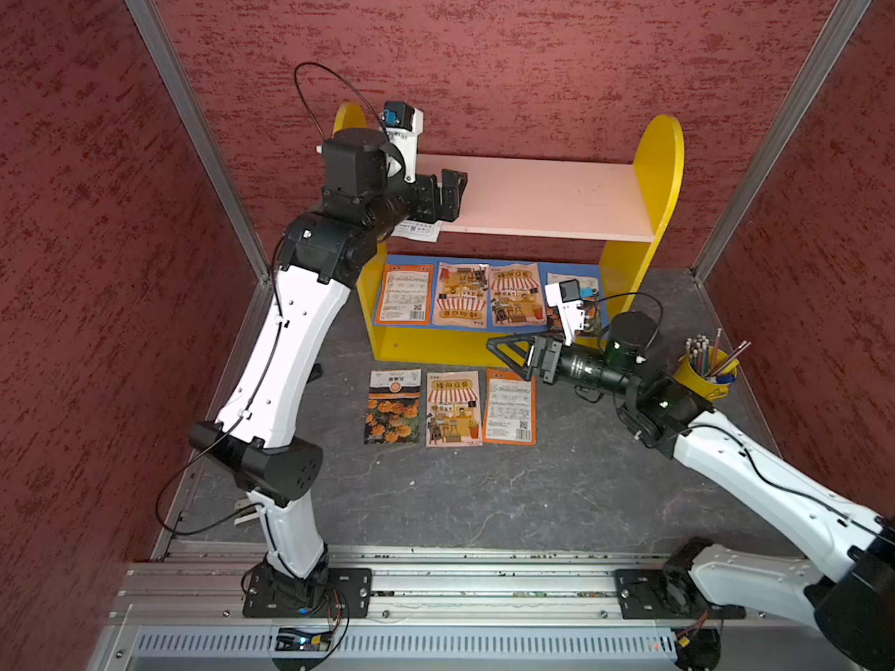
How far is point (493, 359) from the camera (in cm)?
63.4
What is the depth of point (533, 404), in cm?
98.2
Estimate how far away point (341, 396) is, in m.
0.992
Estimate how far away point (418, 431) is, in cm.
93.8
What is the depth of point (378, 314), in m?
0.944
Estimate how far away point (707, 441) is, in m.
0.513
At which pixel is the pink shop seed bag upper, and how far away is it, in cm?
(452, 397), 98.4 cm
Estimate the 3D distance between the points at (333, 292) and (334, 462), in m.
0.548
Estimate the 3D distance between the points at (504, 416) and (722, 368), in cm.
45.0
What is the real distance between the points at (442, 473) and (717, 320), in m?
0.830
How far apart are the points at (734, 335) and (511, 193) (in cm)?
73.8
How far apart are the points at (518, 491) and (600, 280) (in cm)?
47.6
